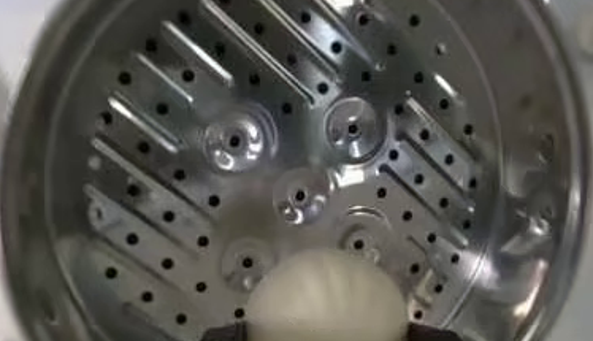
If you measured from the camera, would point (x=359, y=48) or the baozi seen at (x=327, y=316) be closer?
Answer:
the baozi seen at (x=327, y=316)
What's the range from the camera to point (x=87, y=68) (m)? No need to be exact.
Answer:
0.27 metres
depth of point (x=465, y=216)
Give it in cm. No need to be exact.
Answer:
35 centimetres
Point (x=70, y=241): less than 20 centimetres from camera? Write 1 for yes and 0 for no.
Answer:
0
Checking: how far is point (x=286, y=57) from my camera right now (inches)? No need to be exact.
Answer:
12 inches
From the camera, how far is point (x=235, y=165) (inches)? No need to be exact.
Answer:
12 inches
